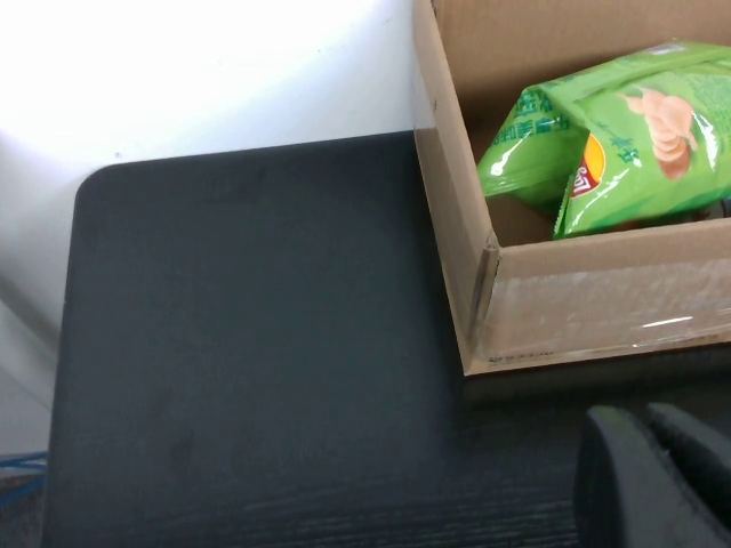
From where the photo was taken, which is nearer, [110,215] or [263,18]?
[263,18]

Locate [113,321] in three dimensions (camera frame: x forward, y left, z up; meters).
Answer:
(0.484, 0.173, -0.026)

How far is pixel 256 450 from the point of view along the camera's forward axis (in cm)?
42.7

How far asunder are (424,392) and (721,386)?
0.185 meters

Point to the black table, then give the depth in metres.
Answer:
(252, 355), 0.463 metres

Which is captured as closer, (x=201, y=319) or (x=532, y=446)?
(x=532, y=446)

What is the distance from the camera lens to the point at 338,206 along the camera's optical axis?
20.91 inches

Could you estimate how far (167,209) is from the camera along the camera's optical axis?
537 millimetres

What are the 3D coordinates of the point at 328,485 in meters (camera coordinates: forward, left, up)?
(0.413, 0.020, -0.121)

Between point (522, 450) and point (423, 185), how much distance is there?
0.721 ft

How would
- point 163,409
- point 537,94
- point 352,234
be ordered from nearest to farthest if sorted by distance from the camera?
point 537,94 → point 163,409 → point 352,234

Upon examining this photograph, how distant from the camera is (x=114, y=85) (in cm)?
48.8

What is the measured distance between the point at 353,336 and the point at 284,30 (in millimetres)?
211

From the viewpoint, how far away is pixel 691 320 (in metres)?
0.391

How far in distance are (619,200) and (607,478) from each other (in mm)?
270

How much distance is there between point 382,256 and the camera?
19.83 inches

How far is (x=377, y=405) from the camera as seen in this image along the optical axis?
17.29 inches

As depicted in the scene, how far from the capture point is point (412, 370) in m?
0.452
